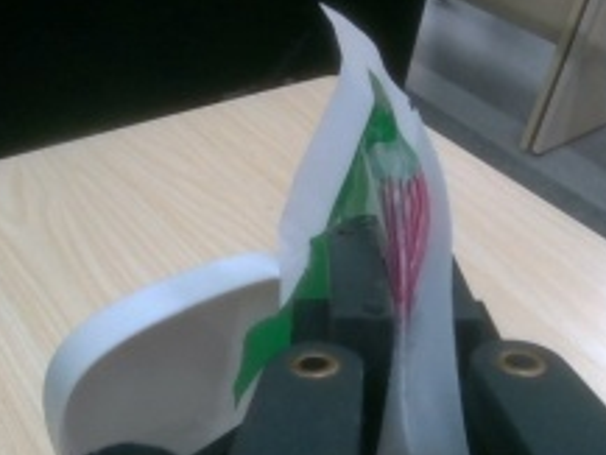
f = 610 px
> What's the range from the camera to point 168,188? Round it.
Point 168,188 sits about 45 cm away.
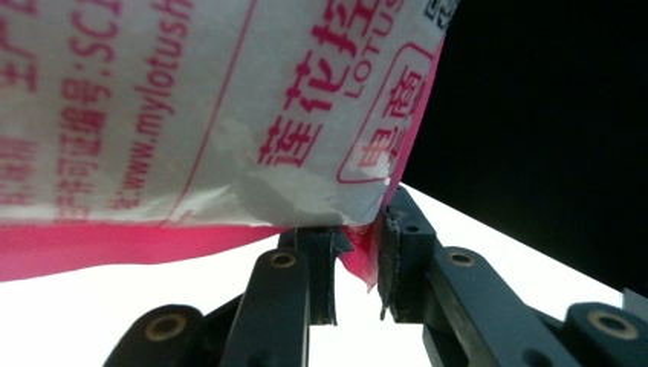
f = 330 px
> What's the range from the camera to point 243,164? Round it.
Point 243,164 sits about 6 cm away.
